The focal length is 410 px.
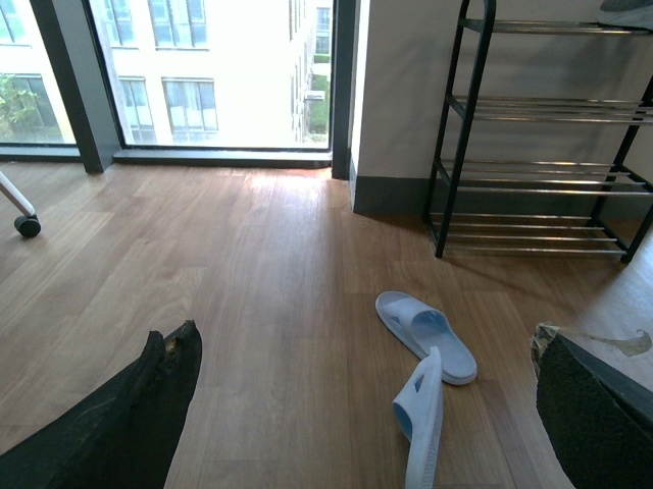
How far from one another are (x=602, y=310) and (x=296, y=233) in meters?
0.718

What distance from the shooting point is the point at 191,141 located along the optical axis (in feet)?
5.441

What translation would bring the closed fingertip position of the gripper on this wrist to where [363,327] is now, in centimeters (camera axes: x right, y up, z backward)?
(6.4, -12.8, -68.6)

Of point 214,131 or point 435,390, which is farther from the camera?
point 214,131

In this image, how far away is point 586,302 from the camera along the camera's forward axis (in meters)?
0.844

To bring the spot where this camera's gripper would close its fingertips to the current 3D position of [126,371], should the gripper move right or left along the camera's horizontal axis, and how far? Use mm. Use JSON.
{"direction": "left", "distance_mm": 47}

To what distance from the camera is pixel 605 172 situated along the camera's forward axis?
1.067m

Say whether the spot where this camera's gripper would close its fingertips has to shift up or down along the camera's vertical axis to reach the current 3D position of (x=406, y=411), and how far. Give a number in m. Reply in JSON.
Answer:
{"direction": "down", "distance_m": 0.196}

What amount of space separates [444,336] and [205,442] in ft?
1.405

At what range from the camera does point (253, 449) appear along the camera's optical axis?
1.927ft

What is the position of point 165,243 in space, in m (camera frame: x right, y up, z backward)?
(-0.414, 0.017, -1.050)

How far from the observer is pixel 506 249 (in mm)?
1002

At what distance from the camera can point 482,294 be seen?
2.838 feet

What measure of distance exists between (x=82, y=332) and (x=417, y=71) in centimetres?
92.6

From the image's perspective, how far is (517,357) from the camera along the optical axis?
0.725 m

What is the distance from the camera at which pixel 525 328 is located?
78.1 cm

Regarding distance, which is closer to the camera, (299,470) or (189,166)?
(299,470)

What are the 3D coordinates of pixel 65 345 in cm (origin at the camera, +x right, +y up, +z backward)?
(-48.3, -17.7, -75.0)

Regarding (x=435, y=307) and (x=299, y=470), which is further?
(x=435, y=307)

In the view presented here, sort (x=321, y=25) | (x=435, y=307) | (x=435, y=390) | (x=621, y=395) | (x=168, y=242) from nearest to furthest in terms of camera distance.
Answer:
(x=621, y=395) → (x=435, y=390) → (x=435, y=307) → (x=168, y=242) → (x=321, y=25)

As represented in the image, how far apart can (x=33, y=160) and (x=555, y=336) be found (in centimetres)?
192.1

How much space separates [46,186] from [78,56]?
44.4 centimetres

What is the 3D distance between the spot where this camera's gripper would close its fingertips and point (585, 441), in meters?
0.051

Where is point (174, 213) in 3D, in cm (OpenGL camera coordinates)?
(-44.6, 10.9, -119.9)

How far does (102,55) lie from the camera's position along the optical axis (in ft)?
4.598

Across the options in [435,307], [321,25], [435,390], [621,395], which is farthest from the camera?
[321,25]

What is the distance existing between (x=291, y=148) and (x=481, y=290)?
0.998 metres
